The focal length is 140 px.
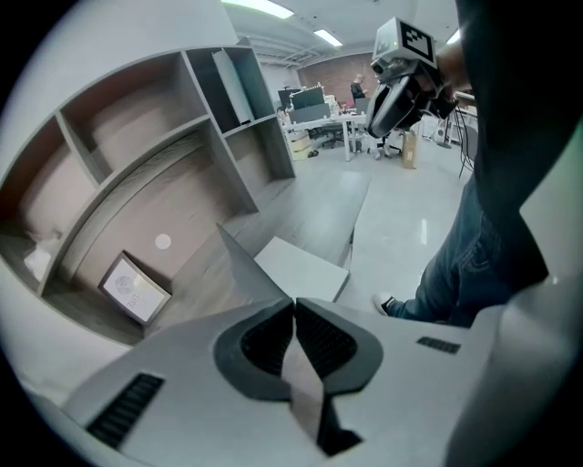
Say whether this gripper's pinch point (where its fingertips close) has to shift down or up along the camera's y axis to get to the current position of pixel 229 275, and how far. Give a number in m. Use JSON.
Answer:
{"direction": "down", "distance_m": 0.060}

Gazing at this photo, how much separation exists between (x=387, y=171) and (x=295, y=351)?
91.14 inches

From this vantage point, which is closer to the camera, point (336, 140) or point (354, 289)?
point (354, 289)

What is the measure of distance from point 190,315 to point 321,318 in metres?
0.376

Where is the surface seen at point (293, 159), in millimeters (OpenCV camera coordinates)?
(27, -1622, 2832)

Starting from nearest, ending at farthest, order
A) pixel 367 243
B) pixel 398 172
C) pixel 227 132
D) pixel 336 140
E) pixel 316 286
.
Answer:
pixel 316 286
pixel 227 132
pixel 367 243
pixel 398 172
pixel 336 140

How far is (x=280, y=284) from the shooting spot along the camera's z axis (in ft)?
0.895

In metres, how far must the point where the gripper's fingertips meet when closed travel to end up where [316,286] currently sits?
0.153

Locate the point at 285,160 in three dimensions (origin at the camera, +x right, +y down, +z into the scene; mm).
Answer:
(-31, -313, 563)

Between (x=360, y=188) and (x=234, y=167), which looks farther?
(x=360, y=188)

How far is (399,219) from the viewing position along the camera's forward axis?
1.101 meters

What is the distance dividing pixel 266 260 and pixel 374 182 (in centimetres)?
181.5

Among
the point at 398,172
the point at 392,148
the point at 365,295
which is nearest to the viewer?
the point at 365,295

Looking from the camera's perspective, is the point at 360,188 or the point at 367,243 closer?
the point at 360,188

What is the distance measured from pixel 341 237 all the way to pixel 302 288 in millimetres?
151

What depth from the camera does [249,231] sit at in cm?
42.9

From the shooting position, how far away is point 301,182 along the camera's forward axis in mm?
552

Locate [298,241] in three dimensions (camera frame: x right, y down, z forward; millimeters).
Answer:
(15, 24, 345)

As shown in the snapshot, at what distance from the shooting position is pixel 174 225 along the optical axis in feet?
1.193

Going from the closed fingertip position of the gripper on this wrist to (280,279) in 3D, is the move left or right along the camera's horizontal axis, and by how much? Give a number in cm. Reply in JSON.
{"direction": "left", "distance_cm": 3.4}

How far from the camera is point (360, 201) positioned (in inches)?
15.16

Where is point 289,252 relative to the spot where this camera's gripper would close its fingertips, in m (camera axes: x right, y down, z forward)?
(-0.016, -0.005, 0.212)

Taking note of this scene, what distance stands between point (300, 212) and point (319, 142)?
149.24 inches

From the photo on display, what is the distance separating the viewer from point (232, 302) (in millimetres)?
274

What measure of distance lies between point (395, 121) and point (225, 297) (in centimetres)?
46.5

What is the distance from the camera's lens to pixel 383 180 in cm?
154.9

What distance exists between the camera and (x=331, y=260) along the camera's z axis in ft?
0.935
